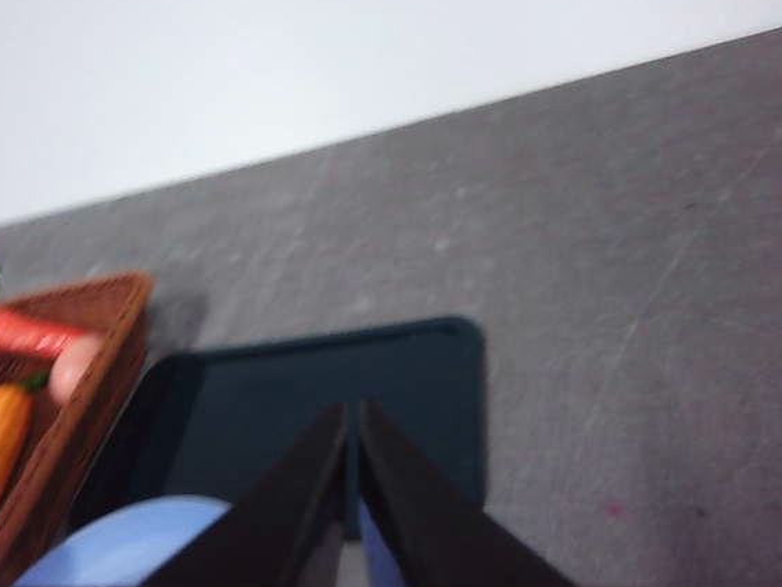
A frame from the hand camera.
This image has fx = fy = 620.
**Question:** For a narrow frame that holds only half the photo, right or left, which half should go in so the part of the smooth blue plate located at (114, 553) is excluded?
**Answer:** right

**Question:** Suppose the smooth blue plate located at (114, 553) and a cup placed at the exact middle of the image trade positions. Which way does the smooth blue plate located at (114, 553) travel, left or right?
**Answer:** right

